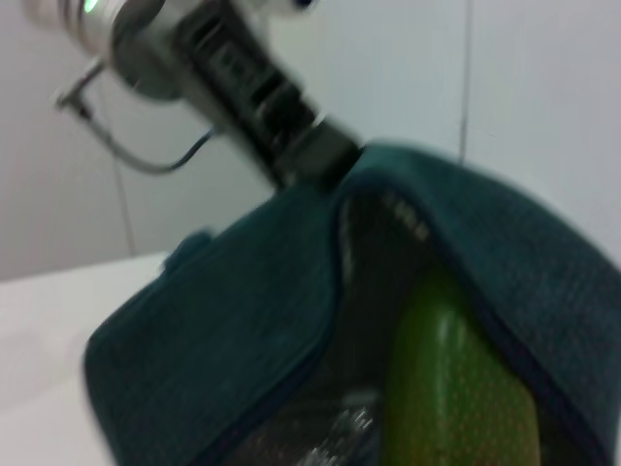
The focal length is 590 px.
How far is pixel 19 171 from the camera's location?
1.293 metres

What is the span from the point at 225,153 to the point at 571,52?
3.412 feet

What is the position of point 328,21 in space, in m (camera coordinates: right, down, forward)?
(0.018, -0.327, 0.907)

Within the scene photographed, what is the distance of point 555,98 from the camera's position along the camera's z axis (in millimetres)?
491

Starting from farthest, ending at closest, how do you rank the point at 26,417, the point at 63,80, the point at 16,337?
the point at 63,80 > the point at 16,337 > the point at 26,417

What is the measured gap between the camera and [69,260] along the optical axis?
140.7cm

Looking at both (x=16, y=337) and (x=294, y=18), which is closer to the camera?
(x=16, y=337)

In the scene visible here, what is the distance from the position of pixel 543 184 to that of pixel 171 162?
101.6 centimetres

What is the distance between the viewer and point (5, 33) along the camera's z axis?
118.4 cm

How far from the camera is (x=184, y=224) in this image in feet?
4.807

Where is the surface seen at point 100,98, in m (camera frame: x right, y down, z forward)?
(-0.468, -0.295, 1.279)

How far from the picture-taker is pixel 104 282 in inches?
27.43

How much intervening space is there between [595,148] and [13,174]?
1210 mm

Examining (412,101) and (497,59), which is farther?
(412,101)

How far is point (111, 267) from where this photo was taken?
2.412ft

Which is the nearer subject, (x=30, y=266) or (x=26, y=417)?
(x=26, y=417)

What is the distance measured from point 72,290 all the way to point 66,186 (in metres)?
0.736

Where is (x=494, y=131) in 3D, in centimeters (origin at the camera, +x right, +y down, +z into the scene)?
(17.3, -10.1, 57.6)

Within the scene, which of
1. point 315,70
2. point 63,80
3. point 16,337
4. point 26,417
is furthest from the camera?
point 63,80

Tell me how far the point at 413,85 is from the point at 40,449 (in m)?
0.534

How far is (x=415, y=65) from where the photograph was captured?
690mm

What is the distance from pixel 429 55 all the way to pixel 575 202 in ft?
0.838

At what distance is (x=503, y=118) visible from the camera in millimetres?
559
